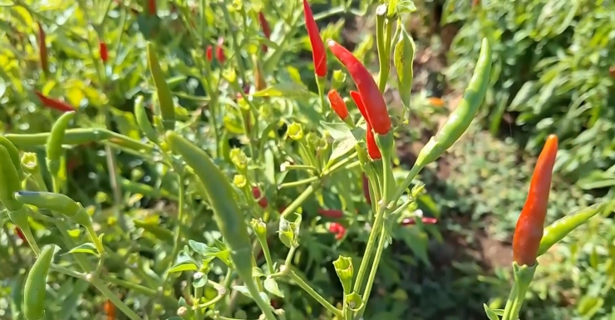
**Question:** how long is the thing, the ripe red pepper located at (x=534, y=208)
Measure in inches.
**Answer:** Roughly 2 inches.

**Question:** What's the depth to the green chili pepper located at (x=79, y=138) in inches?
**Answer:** The depth is 15 inches.

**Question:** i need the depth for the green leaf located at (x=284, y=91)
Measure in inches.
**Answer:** That's 17 inches.

